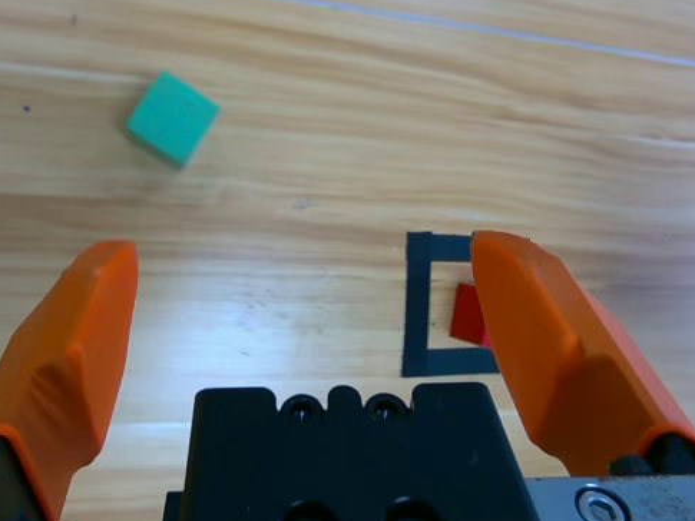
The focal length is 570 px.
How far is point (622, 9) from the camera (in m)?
0.452
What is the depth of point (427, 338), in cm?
40.3
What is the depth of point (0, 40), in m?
0.337
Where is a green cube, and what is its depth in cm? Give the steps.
Position in the image: (175, 116)
Opposite edges: (143, 99), (203, 138)
Size in pixels = √((203 - 143)² + (138 - 99)²) = 72 px
True size ≈ 4.0 cm
Depth = focal length × true size / size in pixels = 570 × 4.0 / 72 = 31.7 cm
